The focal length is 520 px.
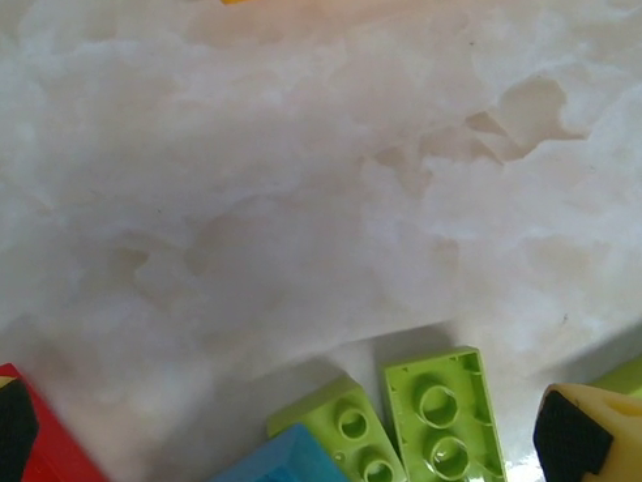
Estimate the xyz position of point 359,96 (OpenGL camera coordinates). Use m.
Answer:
(0.014, 0.052, -0.183)

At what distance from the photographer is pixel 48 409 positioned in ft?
0.516

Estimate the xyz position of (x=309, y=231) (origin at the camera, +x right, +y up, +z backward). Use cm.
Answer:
(-0.4, 0.3, -17.7)

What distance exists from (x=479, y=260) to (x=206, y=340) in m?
0.098

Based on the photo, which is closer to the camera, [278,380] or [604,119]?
[278,380]

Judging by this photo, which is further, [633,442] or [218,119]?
[218,119]

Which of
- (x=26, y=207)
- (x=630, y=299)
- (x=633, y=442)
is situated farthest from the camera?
(x=630, y=299)

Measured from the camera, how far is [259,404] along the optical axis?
170mm

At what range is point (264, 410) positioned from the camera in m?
0.170

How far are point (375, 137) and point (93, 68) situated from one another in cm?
10.2

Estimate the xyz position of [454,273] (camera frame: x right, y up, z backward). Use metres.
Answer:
(0.046, -0.011, -0.184)

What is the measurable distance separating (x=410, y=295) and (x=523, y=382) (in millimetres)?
49

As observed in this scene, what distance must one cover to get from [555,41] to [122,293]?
0.182 meters

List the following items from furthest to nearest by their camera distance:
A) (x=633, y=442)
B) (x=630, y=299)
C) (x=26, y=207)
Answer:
(x=630, y=299), (x=26, y=207), (x=633, y=442)

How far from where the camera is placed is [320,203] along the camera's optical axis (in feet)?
0.585

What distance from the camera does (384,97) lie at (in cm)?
18.5

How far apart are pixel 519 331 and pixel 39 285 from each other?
0.538 ft

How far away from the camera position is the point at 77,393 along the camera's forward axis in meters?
0.162

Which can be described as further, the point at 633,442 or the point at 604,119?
the point at 604,119

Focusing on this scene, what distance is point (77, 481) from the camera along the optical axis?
0.472 ft

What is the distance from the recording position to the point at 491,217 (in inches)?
7.38

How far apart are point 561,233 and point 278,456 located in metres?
0.127

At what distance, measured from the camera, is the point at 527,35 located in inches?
7.68
